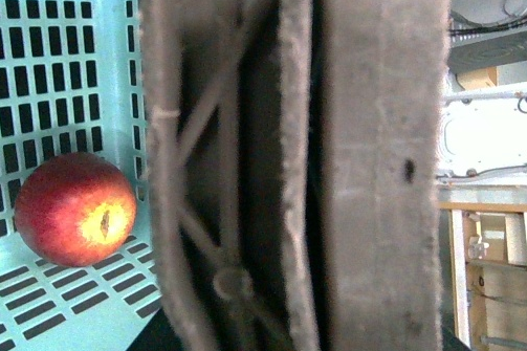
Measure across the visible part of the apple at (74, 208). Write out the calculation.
Real span: about 7.3 cm
Opposite edges: (36, 170), (116, 250)
Apparent span = sqrt((116 - 36)^2 + (250 - 170)^2) = 113 px
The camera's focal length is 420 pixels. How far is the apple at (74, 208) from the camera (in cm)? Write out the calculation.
Depth = focal length * real span / apparent span = 420 * 7.3 / 113 = 27.1 cm
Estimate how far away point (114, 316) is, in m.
0.261
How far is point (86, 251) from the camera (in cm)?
26.2
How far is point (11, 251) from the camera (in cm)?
29.7
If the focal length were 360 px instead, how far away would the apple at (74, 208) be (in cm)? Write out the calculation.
Depth = focal length * real span / apparent span = 360 * 7.3 / 113 = 23.3 cm
